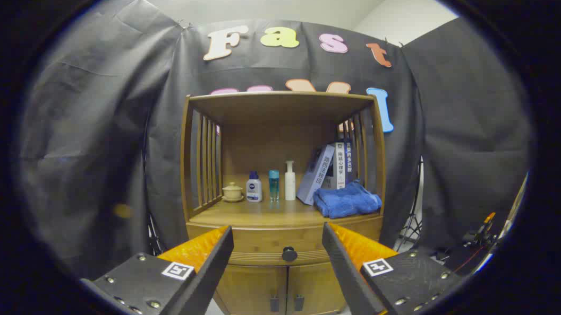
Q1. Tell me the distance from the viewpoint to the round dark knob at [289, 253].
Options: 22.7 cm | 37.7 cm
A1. 37.7 cm

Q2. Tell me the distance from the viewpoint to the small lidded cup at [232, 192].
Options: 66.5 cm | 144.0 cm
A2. 66.5 cm

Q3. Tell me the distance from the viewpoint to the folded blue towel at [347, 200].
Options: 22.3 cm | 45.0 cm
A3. 45.0 cm

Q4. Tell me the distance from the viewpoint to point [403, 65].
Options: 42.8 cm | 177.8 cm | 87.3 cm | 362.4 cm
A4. 87.3 cm

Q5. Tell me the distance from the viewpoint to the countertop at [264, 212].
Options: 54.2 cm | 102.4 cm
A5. 54.2 cm

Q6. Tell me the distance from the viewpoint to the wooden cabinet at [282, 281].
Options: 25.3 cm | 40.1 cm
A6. 40.1 cm

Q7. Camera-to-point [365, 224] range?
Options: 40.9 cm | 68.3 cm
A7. 40.9 cm

